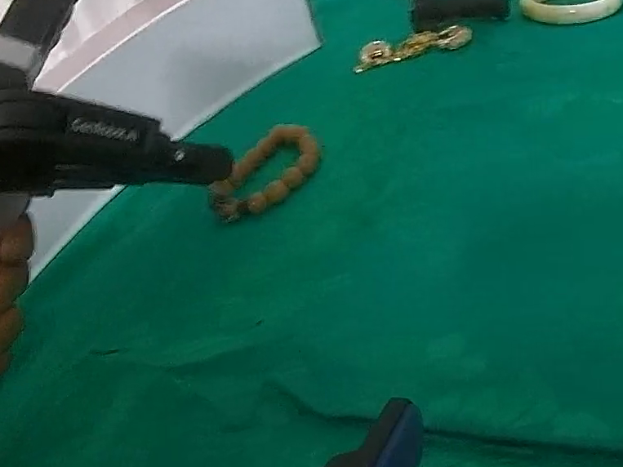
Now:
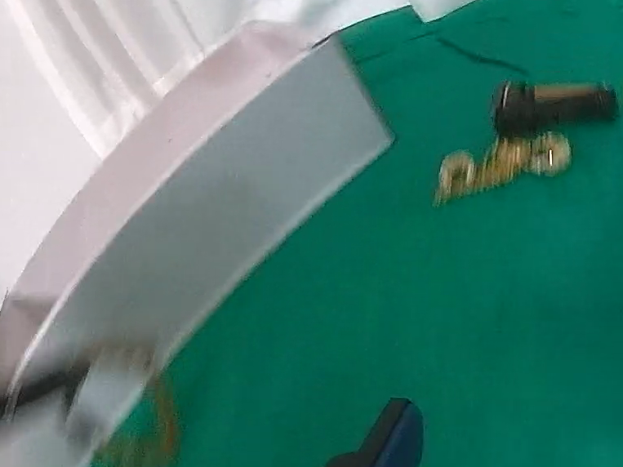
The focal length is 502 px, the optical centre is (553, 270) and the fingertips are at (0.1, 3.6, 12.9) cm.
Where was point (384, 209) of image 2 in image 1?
[310, 80]
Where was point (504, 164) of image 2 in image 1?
[415, 45]
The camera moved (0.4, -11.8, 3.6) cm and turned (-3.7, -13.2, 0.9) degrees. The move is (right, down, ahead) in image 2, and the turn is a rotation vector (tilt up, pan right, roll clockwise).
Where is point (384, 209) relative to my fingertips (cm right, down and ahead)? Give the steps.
Match in image 1: (310, 80)
Lens distortion: too large to triangulate
Depth by eye ≈ 30.8 cm
Right of the camera ≈ -10.9 cm
Down from the camera ≈ -4.0 cm
From the fingertips = (right, down, depth) − fingertips = (-10.9, -4.0, 30.8) − (0.1, 3.6, 12.9) = (-11.0, -7.6, 17.9) cm
Between the fingers? no
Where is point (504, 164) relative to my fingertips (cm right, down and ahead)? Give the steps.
Match in image 1: (415, 45)
Lens distortion: too large to triangulate
Depth by eye ≈ 29.4 cm
Right of the camera ≈ -3.0 cm
Down from the camera ≈ -6.4 cm
From the fingertips = (right, down, depth) − fingertips = (-3.0, -6.4, 29.4) − (0.1, 3.6, 12.9) = (-3.1, -10.0, 16.5) cm
Between the fingers? no
